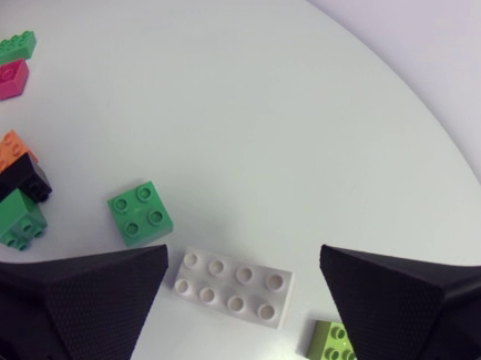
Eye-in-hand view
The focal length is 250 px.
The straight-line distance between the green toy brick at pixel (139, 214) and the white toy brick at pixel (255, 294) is 3.1 in.
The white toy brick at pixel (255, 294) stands 1.9 in high.
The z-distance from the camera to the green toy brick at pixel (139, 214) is 5.4 in.
